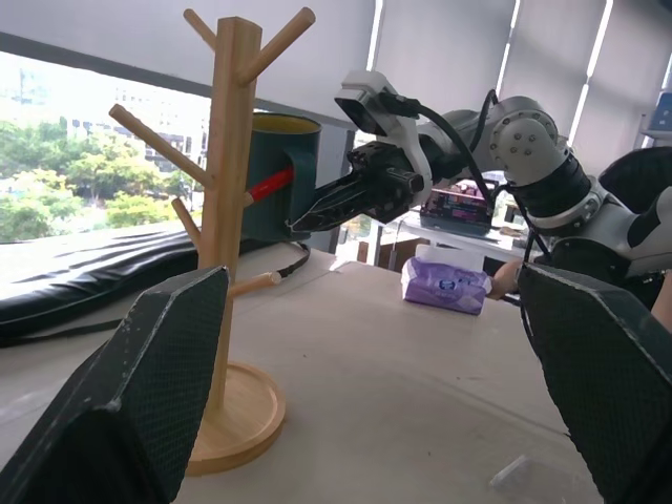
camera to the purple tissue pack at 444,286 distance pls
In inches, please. I'd estimate 25.1 inches.
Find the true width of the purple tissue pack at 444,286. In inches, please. 2.6 inches wide.
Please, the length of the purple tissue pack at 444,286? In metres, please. About 0.131 metres, I think.
